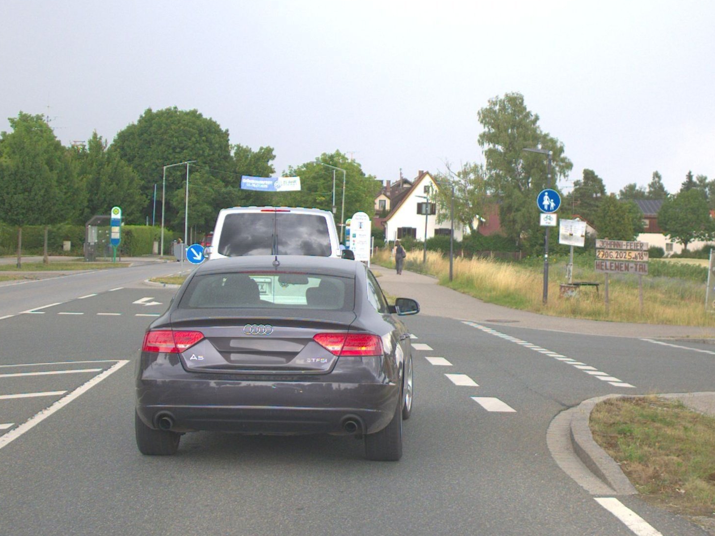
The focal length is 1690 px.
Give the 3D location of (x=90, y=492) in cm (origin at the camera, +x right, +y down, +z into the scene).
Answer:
(-159, 133, 1002)

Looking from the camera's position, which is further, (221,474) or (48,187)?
(48,187)

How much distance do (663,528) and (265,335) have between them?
282 centimetres

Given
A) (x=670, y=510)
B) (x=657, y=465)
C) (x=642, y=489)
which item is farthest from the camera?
(x=657, y=465)

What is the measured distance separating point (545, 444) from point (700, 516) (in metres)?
3.42

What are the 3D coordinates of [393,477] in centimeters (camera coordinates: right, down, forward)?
(23, 134, 1088)

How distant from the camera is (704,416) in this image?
16.1 metres

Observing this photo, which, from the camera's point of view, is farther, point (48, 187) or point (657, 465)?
point (48, 187)

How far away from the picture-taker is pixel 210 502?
9.82 metres

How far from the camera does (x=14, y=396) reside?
52.1ft

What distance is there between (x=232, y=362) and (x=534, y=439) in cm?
352

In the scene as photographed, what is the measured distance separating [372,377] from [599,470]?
1847 mm

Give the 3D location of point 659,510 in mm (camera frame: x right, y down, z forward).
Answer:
(1715, 1372, 9650)

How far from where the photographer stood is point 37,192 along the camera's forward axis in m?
77.0

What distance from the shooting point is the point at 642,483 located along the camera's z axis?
1052 cm

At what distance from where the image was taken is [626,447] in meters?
12.2

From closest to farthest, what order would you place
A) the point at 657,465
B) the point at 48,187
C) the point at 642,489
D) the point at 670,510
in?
the point at 670,510, the point at 642,489, the point at 657,465, the point at 48,187

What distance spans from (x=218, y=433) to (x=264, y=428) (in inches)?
11.4

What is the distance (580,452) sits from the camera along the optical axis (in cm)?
1250

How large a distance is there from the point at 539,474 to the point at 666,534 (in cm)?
234

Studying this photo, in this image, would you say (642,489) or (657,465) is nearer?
(642,489)

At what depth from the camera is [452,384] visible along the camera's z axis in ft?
60.6

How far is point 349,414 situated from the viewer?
10.4 meters
